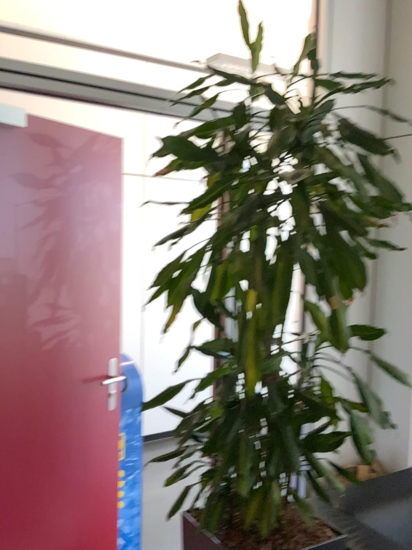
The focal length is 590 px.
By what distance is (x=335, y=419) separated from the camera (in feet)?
6.01

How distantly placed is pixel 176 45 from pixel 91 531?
11.8 ft

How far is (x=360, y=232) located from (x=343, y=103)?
1.23 meters

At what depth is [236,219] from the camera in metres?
1.68

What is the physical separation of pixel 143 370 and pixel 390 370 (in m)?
2.36

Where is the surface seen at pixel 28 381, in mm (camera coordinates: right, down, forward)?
(-675, 403, 2215)

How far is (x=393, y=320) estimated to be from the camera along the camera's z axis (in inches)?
107

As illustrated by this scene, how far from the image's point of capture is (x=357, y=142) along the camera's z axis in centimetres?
151

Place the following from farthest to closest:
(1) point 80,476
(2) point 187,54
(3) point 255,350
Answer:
1. (2) point 187,54
2. (1) point 80,476
3. (3) point 255,350

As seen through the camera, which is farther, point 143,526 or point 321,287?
point 143,526

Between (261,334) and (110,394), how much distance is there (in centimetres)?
133

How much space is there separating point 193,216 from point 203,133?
24 centimetres

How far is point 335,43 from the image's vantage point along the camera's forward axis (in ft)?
8.62

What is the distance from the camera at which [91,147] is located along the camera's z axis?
245cm

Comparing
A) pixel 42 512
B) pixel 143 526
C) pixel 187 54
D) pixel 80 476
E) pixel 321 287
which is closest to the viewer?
pixel 321 287

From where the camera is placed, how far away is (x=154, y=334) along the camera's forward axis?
4648mm

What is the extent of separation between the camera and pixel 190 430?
1755mm

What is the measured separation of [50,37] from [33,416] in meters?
2.84

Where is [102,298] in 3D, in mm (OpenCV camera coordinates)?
(-456, 104, 2580)

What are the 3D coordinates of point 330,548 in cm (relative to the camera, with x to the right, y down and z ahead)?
(39, 86, 183)

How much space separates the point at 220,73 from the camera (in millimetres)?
1776

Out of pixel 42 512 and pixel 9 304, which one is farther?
pixel 42 512
